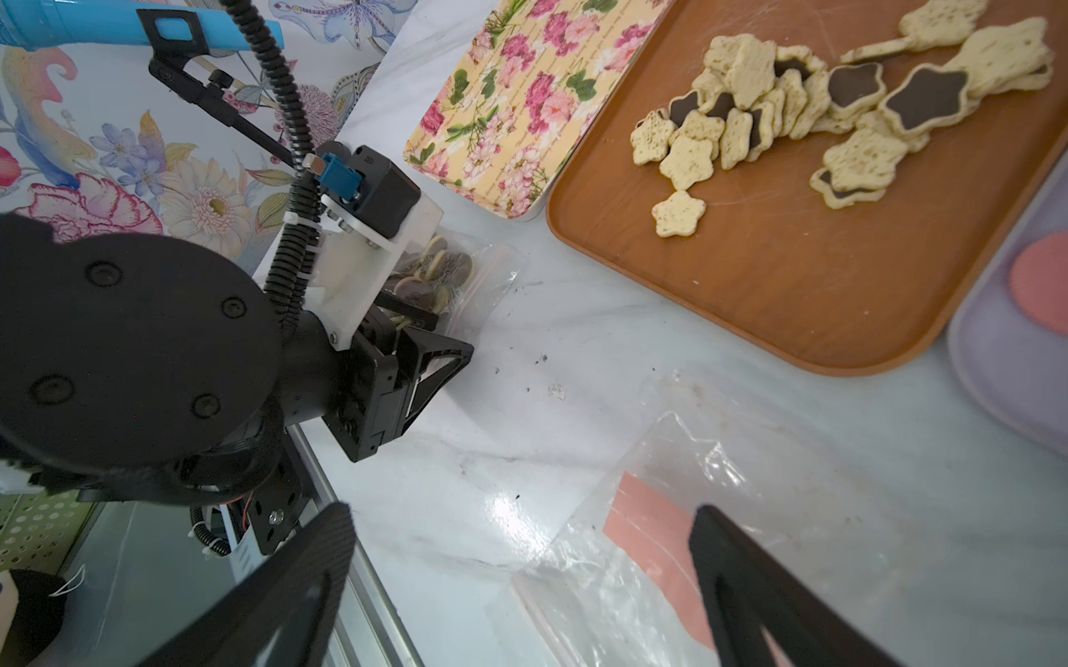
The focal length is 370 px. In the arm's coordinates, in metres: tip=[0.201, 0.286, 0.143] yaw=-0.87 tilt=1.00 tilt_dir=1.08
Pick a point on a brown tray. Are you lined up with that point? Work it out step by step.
Brown tray: at (840, 288)
Spot straight below the gripper: (647, 520)
Offset right in the image ≈ 0.108 m
Offset up in the image ≈ 0.097 m
Image right, in the arm's axes = (cos(yaw), sin(yaw)) = (cos(-0.87), sin(-0.87)) = (0.645, -0.764)
Image up, in the arm's axes = (-sin(yaw), cos(yaw)) = (0.764, 0.645)
Move = offset right × image right + offset up × image up = 0.108 × (0.645, -0.764) + 0.097 × (0.764, 0.645) = (0.144, -0.020) m
New position = tip + move = (0.201, 0.286) + (0.144, -0.020) = (0.345, 0.266) m
Distance to move = √(0.144² + (-0.020)²) = 0.145 m
Lined up (within 0.02 m)? 0.145 ≥ 0.02, so no
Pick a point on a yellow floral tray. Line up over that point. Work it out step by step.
Yellow floral tray: at (509, 117)
Spot straight below the gripper: (647, 520)
Offset right in the image ≈ -0.083 m
Offset up in the image ≈ 0.321 m
Image right, in the arm's axes = (cos(yaw), sin(yaw)) = (cos(-0.87), sin(-0.87)) = (0.645, -0.764)
Image up, in the arm's axes = (-sin(yaw), cos(yaw)) = (0.764, 0.645)
Move = offset right × image right + offset up × image up = -0.083 × (0.645, -0.764) + 0.321 × (0.764, 0.645) = (0.192, 0.270) m
New position = tip + move = (0.201, 0.286) + (0.192, 0.270) = (0.393, 0.556) m
Distance to move = √(0.192² + 0.270²) = 0.331 m
Lined up before the move (within 0.02 m)? 0.331 ≥ 0.02, so no
